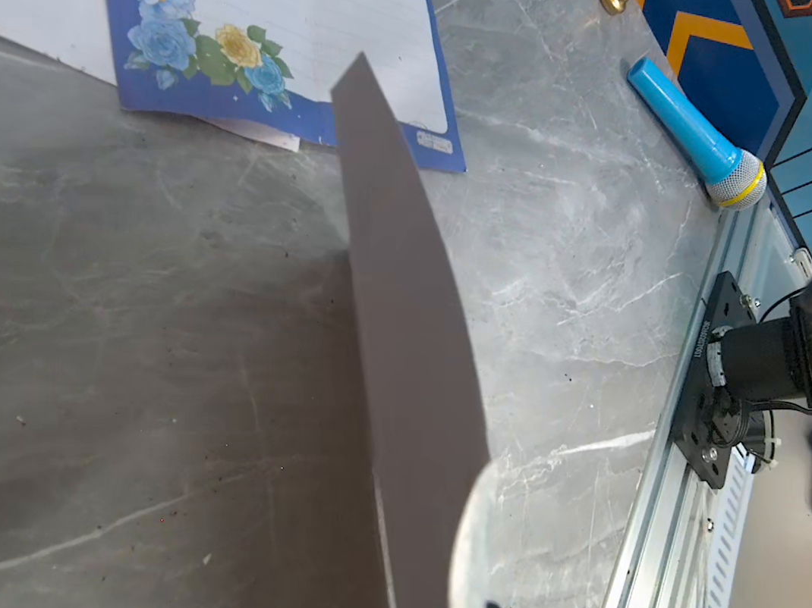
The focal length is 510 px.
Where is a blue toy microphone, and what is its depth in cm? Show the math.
Pixel: (733, 172)
Opposite edges: (629, 73), (757, 201)
Size in pixels = √((757 − 629)² + (201 − 73)²) = 181 px
Physical size ≈ 17.2 cm
Distance from the camera = focal length × physical size ÷ size in pixels = 510 × 17.2 ÷ 181 = 48.5 cm
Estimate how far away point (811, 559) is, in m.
0.507
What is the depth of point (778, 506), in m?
0.483
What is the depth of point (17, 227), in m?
0.161
